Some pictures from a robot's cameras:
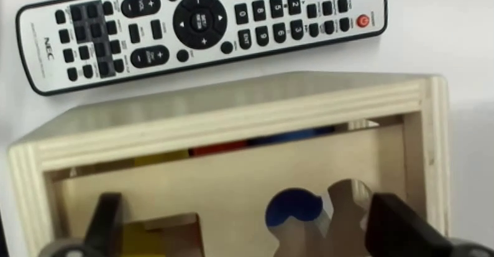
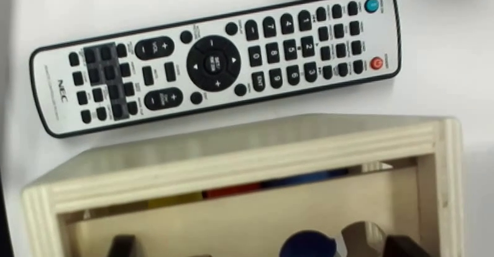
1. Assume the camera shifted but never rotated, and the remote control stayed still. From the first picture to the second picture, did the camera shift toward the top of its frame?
Yes
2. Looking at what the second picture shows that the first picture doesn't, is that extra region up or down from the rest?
Up
